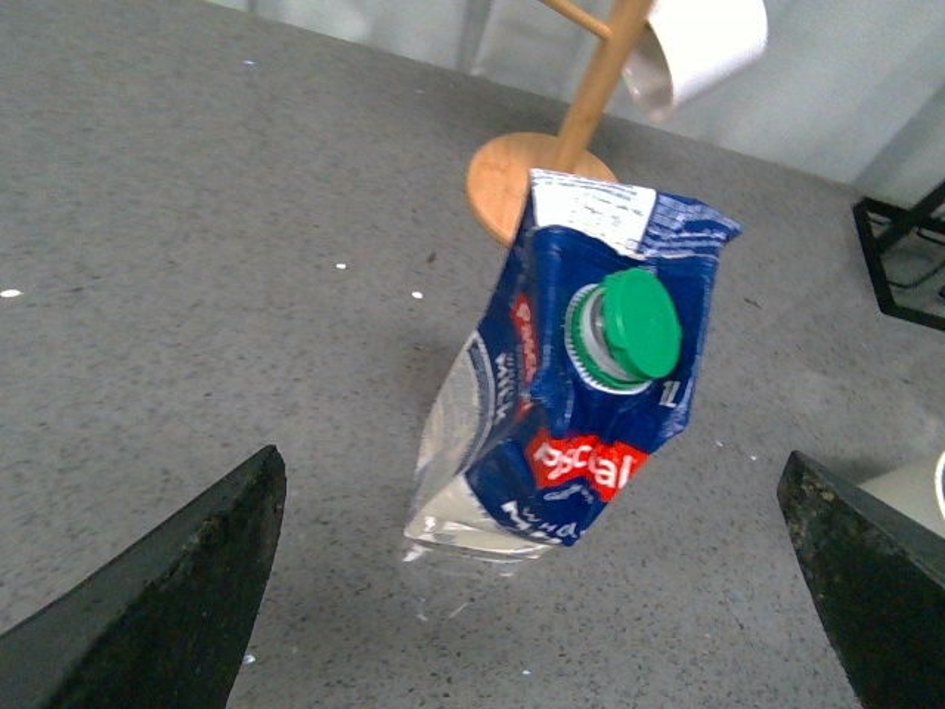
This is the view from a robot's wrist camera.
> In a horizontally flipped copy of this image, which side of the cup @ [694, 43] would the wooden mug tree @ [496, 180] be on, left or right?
right
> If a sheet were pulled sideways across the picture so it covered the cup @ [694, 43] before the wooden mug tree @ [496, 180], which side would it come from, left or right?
right
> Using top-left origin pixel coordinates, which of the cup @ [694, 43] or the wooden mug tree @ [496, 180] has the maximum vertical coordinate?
the wooden mug tree
